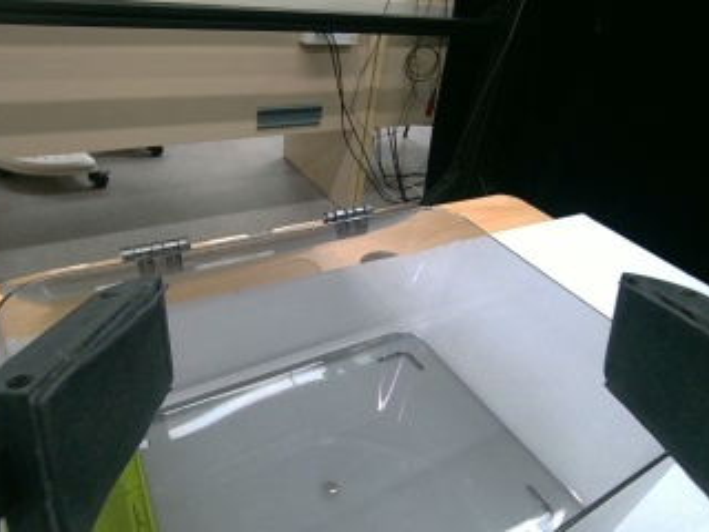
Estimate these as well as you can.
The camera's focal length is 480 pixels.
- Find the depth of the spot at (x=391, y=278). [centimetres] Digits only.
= 30.8
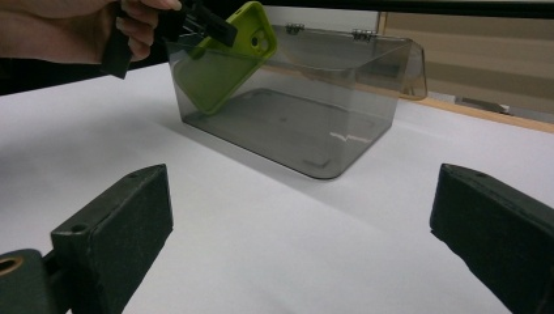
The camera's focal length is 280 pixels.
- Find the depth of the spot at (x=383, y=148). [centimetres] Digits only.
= 30.5
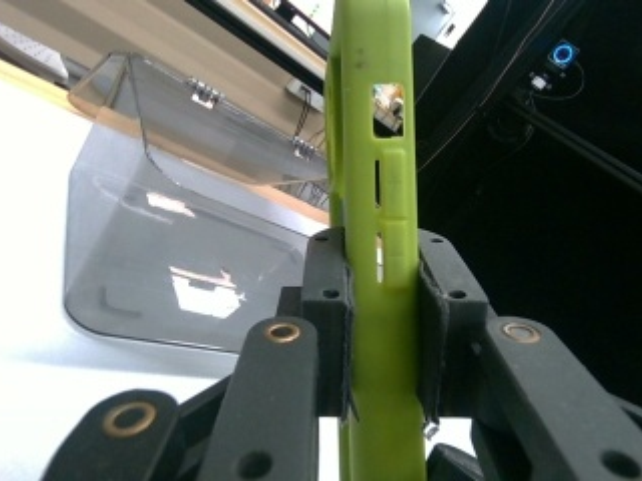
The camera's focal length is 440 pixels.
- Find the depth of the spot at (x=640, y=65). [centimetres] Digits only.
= 125.2
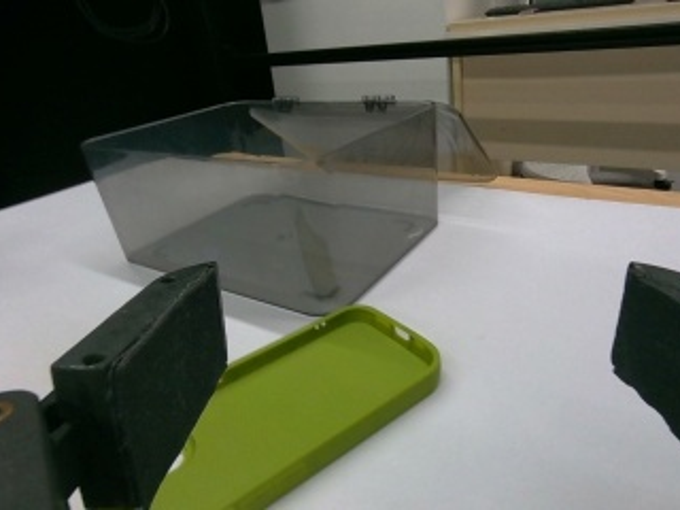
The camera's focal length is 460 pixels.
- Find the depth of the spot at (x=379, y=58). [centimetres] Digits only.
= 123.4
